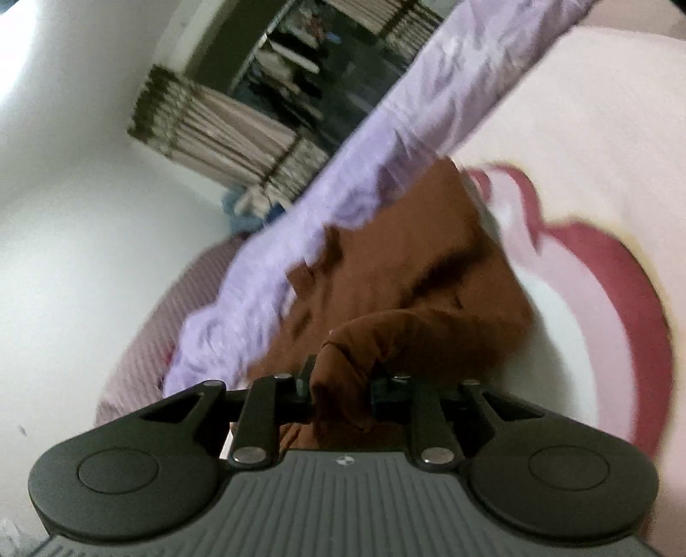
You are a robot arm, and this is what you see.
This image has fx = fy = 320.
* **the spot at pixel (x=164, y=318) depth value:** 1.73 m
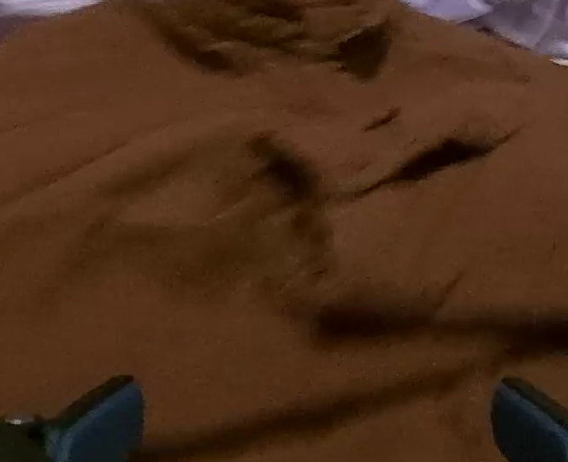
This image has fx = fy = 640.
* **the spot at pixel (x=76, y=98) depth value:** 0.32 m
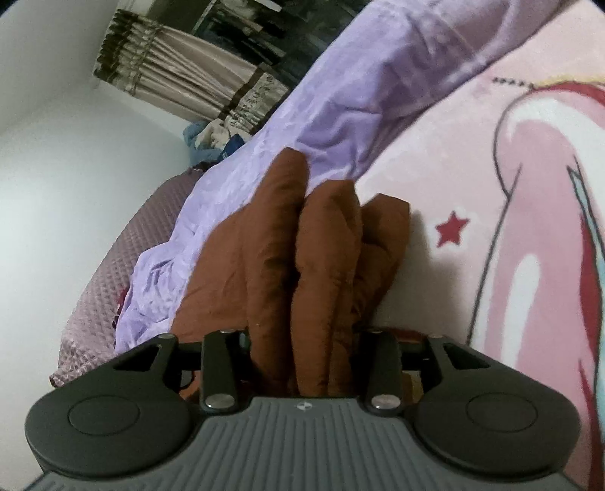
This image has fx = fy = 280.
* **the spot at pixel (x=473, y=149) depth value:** 0.18 m
